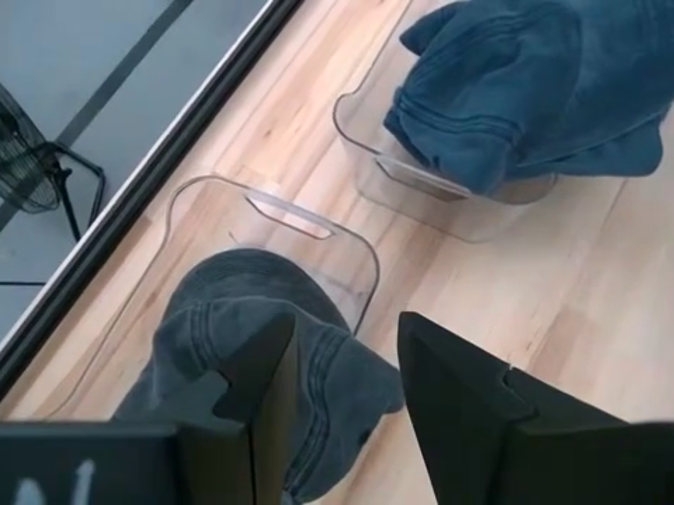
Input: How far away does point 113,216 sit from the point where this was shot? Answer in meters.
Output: Approximately 0.435 m.
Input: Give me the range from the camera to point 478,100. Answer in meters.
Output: 0.314 m.
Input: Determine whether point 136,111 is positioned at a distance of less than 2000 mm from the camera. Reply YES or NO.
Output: YES.
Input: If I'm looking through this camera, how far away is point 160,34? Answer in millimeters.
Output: Close to 1647 mm.
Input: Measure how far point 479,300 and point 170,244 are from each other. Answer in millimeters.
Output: Around 294 mm, point to point.
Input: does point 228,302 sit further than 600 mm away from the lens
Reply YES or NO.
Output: NO.
